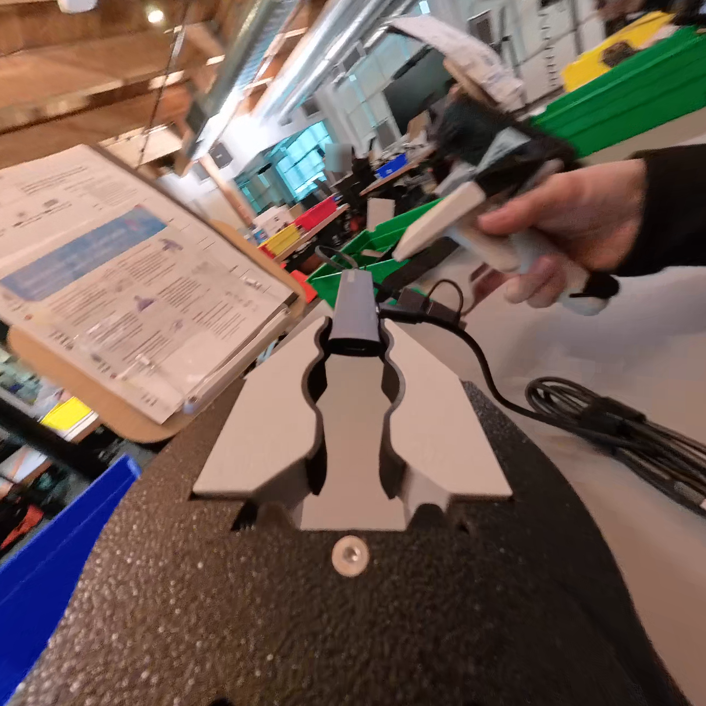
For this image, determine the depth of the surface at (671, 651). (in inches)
4.9
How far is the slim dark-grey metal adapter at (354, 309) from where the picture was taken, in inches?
5.7
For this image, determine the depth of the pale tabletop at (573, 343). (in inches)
10.7
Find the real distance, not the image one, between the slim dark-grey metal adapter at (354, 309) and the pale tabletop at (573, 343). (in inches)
9.4
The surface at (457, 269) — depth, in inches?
9.9
